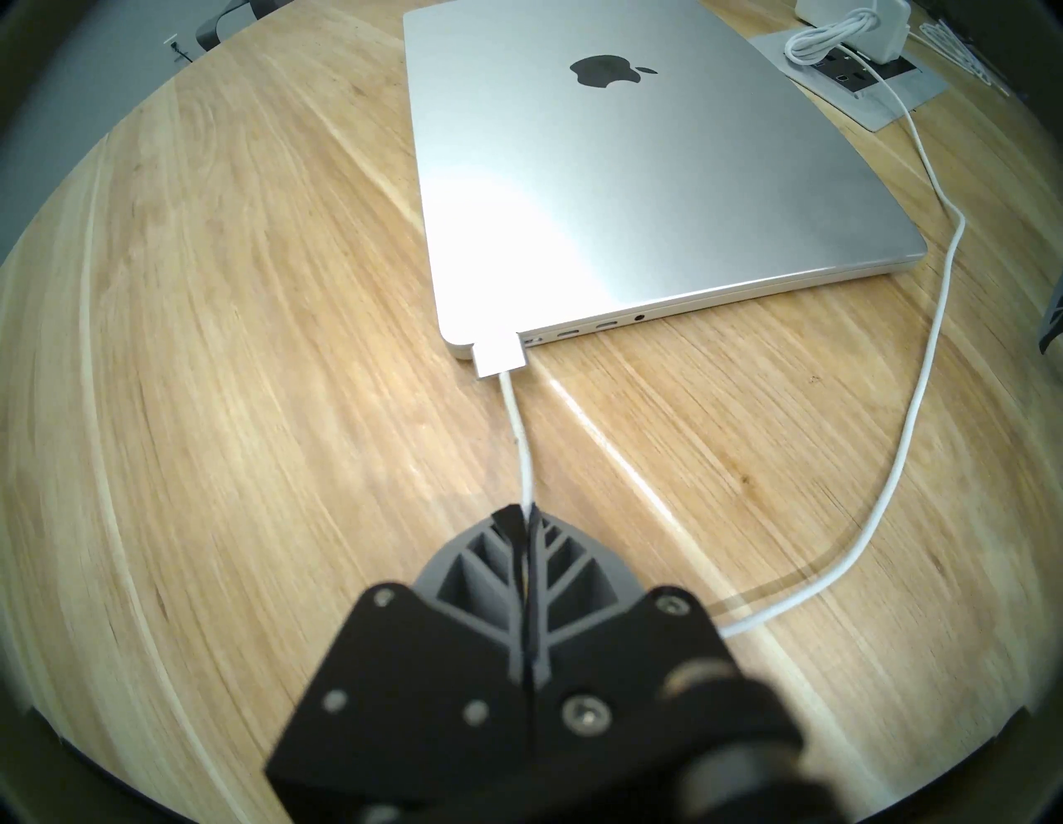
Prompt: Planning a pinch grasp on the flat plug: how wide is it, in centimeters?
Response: 1.8 centimetres.

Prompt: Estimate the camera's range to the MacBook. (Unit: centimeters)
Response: 16.5 centimetres.

